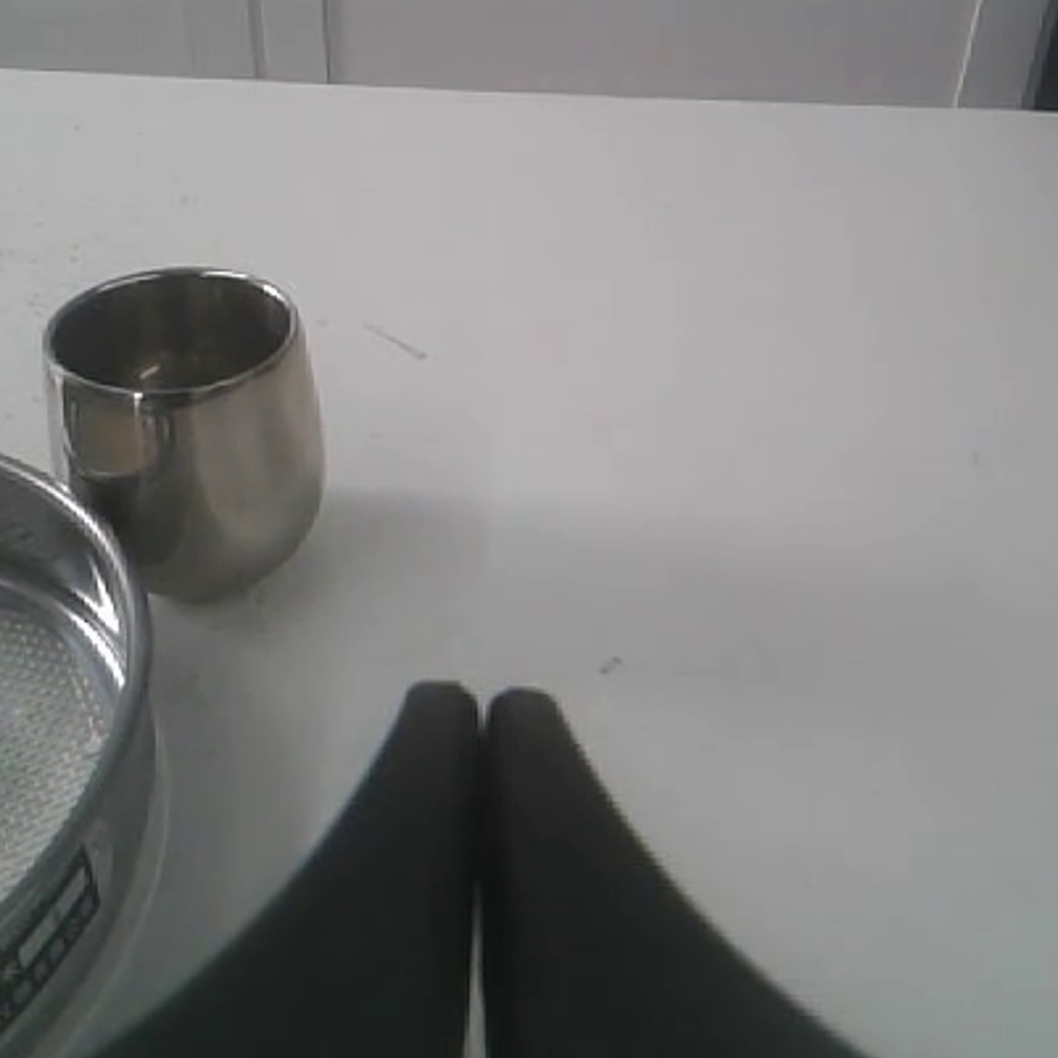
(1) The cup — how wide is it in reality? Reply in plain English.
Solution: 2.9 inches or so.
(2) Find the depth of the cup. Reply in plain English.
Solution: That's 13.4 inches.
